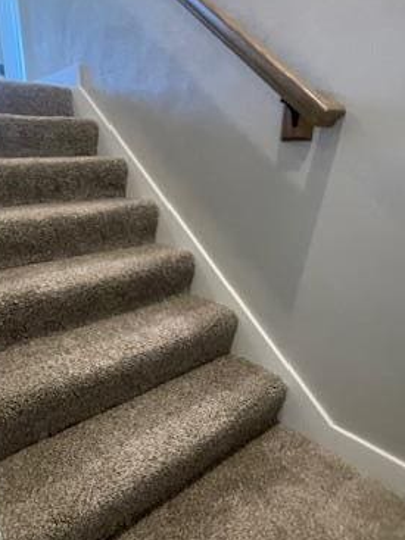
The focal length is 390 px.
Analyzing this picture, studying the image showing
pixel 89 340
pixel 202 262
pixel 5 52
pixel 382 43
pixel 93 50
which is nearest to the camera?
pixel 382 43

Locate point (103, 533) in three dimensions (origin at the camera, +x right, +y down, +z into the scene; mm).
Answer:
(-212, 564, 790)

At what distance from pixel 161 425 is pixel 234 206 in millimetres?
707

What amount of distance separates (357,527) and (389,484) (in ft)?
0.61

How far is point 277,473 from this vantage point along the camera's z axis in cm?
105

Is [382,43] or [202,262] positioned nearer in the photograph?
[382,43]

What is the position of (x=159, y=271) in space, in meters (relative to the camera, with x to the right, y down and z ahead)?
(-0.15, 0.01, 1.34)

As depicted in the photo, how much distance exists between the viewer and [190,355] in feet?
4.00

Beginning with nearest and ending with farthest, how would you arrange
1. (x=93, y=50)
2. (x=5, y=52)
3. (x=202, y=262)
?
(x=202, y=262) < (x=93, y=50) < (x=5, y=52)

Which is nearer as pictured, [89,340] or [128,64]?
[89,340]

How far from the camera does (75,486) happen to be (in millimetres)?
774

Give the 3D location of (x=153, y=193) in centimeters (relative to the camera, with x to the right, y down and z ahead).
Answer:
(-20, -29, 154)

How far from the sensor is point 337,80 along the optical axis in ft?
3.25

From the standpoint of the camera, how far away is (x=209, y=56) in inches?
50.1

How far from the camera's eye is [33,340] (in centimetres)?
105

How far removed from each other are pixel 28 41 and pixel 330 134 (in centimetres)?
201

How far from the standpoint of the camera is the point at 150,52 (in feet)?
4.80

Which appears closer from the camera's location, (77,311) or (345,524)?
(345,524)

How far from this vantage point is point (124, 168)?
161 centimetres

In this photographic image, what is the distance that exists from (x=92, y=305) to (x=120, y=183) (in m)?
0.65

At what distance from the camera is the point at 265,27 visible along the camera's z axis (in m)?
1.10

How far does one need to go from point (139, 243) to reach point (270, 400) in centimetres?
75

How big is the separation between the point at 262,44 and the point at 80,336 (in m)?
0.94
